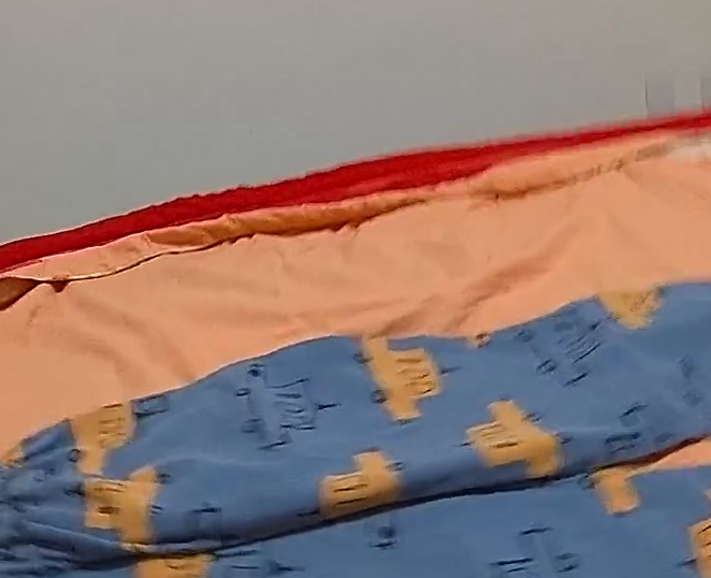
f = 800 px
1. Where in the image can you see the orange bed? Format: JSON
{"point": [276, 297]}
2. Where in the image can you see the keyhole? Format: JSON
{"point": null}
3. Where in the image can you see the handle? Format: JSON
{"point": null}
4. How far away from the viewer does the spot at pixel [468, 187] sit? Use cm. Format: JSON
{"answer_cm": 78.3}
